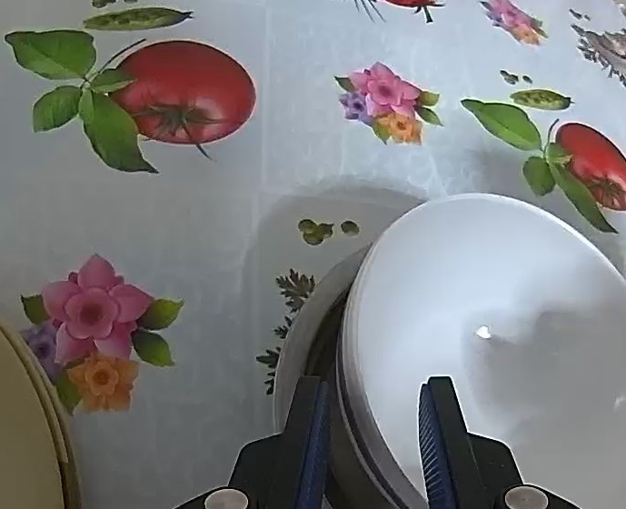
farther one between point (174, 144) and the white bowl @ (510, 353):
point (174, 144)
point-to-point distance point (65, 233)–point (203, 191):
58 mm
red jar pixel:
not visible
point (566, 114) depth (from camera):
326 mm
